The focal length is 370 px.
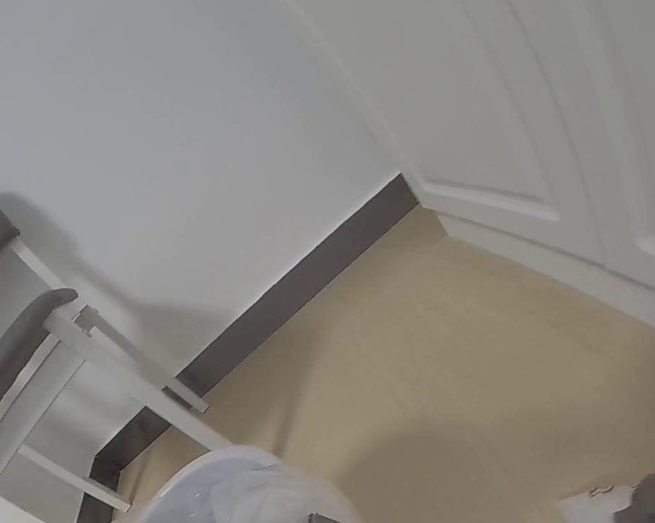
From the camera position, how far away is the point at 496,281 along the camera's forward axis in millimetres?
574

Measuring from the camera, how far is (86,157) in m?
0.69

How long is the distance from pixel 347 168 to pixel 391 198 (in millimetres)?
137

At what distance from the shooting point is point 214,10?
695 mm

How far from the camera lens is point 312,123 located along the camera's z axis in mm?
825

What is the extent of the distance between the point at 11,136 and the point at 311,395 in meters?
0.83

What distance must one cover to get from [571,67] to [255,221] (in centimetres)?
69.5

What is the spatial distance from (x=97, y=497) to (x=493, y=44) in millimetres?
1069

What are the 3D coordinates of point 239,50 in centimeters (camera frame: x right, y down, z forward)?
(-17.8, -45.4, 73.5)

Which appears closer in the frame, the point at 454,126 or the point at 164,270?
the point at 454,126

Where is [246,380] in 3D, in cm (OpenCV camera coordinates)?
(-19.1, 27.8, 82.5)

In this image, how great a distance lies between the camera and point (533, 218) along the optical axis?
1.397ft

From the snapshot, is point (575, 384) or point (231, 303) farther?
point (231, 303)

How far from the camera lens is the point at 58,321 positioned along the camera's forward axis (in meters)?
0.37

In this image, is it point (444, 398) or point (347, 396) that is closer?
point (444, 398)

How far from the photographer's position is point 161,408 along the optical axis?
44.2 cm

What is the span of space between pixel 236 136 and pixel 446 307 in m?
0.55

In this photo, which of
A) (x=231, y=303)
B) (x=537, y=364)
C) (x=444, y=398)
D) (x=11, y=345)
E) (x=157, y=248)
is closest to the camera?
(x=11, y=345)

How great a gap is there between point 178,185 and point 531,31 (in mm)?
702

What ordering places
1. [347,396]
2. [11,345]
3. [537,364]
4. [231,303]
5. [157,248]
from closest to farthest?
1. [11,345]
2. [537,364]
3. [347,396]
4. [157,248]
5. [231,303]

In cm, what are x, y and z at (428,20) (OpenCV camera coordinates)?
(10.0, -23.8, 33.2)

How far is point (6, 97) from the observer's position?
0.59 m

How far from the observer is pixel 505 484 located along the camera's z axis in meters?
0.33
